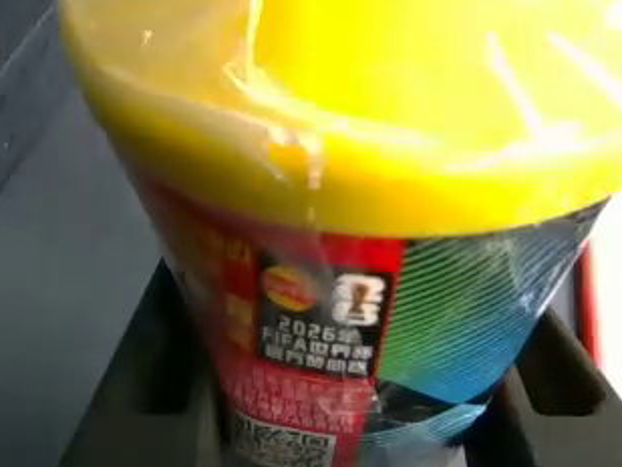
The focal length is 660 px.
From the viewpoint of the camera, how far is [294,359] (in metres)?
0.07

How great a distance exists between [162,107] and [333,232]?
0.02 m

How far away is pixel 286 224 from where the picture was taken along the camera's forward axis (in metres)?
0.05

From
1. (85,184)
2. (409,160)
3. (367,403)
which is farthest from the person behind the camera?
(85,184)

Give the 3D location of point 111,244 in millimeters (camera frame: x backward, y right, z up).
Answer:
(-315, -97, -5)

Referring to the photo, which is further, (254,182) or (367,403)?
(367,403)

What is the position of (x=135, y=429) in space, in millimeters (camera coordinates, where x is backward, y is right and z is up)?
(-71, -19, -22)

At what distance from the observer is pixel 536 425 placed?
7.3cm

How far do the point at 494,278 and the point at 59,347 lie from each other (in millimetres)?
258

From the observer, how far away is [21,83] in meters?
0.34

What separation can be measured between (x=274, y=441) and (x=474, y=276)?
0.04m

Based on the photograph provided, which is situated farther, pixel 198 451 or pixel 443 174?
pixel 198 451

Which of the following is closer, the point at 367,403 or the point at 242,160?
the point at 242,160

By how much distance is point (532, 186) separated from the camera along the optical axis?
0.164ft

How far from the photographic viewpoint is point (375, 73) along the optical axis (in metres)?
0.05

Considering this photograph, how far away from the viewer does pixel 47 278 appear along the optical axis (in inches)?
11.77

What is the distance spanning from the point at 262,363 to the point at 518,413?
30mm

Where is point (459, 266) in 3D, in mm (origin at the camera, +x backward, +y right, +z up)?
(-54, 12, -3)

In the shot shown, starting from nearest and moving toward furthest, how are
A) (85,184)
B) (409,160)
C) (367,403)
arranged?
(409,160)
(367,403)
(85,184)

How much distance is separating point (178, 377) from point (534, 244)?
4.7 cm

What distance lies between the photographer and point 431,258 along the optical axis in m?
0.05

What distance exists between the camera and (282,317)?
0.197 feet

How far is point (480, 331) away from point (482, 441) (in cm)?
3.0
